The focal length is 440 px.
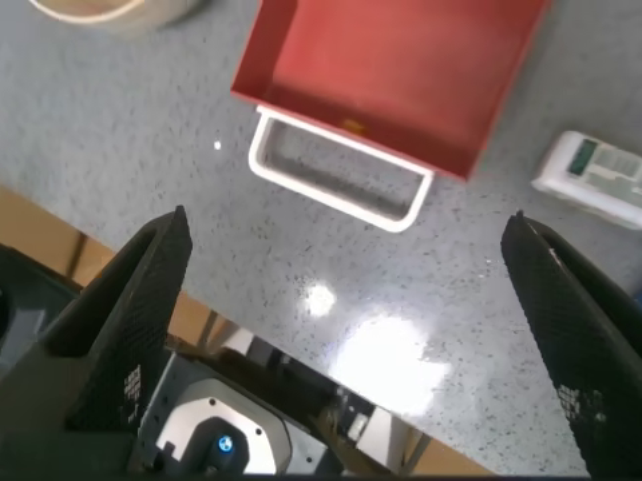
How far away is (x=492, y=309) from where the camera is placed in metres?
0.36

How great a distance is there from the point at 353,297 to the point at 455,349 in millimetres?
96

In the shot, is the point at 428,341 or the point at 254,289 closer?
the point at 428,341

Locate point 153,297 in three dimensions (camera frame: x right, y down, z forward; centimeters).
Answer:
(-3.7, 1.3, 9.5)

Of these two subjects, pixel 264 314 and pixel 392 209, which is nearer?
pixel 392 209

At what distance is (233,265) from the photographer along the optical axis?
418mm

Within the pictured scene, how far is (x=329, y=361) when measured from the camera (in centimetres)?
39.8

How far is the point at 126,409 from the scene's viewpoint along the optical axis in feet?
0.27

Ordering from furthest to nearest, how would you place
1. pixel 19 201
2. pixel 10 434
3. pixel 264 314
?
pixel 19 201, pixel 264 314, pixel 10 434

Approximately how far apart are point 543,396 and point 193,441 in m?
0.36

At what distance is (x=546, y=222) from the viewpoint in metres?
0.34

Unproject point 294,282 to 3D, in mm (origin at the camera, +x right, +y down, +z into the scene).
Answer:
(-24, 39, 403)

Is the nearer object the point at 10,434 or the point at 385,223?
the point at 10,434

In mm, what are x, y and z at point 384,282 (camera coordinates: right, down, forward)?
(55, 37, 381)

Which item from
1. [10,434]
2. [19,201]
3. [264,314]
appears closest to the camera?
[10,434]

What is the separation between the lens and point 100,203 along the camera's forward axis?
0.46 meters

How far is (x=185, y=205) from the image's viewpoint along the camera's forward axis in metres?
0.43

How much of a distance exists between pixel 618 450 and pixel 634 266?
1.036 ft

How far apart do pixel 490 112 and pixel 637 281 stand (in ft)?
0.56

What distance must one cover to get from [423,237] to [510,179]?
0.08 meters

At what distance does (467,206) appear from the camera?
14.17 inches

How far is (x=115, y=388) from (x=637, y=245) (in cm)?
37.4

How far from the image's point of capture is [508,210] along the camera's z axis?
1.154 feet
